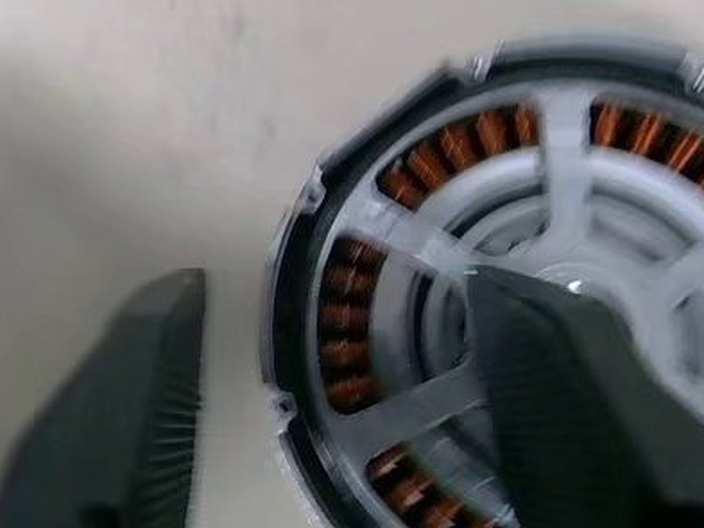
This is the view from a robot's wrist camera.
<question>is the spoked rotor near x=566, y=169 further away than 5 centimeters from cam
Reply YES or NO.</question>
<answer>YES.</answer>
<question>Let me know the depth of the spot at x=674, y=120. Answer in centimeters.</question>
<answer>Approx. 10.3 centimeters.</answer>
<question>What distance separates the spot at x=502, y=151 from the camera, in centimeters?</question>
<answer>Approx. 10.8 centimeters.</answer>
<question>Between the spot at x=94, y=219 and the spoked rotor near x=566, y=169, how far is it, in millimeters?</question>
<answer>Approx. 96 millimeters.</answer>
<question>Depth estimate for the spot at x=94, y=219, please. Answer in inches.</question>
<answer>Approx. 5.8 inches.</answer>
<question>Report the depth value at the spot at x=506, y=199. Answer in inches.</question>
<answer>Approx. 4.2 inches.</answer>
